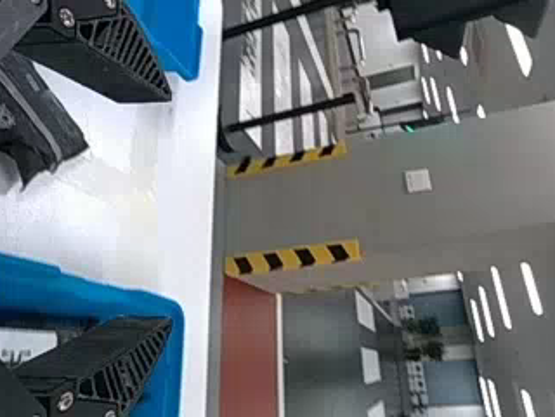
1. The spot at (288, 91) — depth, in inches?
170.9 in
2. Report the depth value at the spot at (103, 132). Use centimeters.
46.3 cm
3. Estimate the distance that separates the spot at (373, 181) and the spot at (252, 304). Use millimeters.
1294 mm
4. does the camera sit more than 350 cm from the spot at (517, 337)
yep
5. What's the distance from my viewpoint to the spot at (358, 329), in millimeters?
6200 mm
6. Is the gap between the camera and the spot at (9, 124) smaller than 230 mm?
nope
